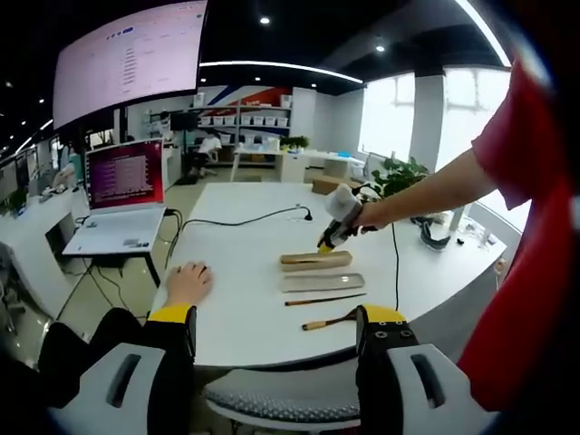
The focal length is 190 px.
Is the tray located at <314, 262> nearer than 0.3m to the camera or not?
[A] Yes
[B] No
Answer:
[B]
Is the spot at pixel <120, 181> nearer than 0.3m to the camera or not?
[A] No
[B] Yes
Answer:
[A]
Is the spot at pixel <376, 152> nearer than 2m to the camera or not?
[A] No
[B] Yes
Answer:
[A]
